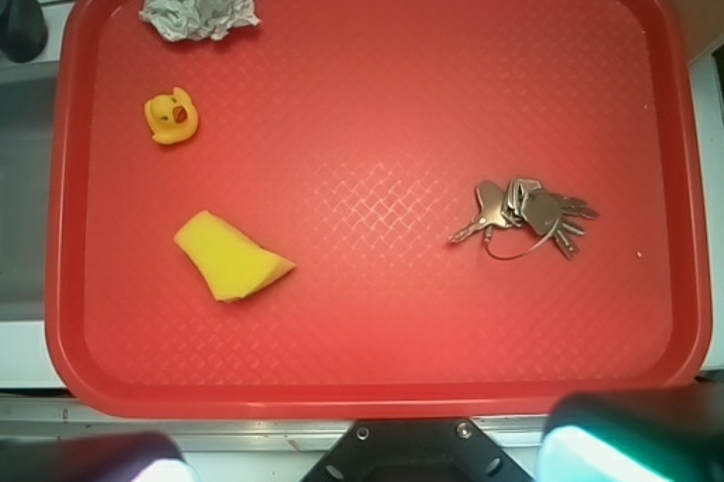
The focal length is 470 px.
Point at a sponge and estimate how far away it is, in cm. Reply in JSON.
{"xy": [232, 255], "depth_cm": 26.2}
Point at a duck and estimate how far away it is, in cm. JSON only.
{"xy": [171, 115], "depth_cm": 27.2}
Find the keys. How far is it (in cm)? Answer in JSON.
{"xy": [525, 216], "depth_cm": 28.3}
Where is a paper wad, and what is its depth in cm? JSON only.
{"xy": [198, 2], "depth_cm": 26.3}
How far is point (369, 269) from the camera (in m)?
0.284
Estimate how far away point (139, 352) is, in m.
0.277
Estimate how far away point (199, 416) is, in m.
0.267
